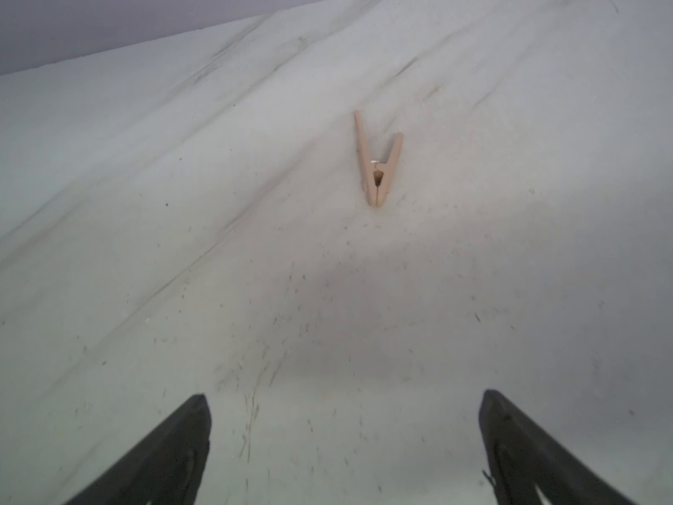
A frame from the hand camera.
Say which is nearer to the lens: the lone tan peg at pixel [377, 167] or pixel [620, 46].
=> The lone tan peg at pixel [377, 167] is closer.
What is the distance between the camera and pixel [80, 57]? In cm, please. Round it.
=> Pixel [80, 57] sits about 29 cm away.
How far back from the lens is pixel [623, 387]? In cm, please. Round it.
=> It's 15 cm away.
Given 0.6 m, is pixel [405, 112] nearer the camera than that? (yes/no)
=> yes
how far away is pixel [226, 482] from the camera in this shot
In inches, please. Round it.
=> Roughly 6 in from the viewpoint.
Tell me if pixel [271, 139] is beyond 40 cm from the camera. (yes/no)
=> no
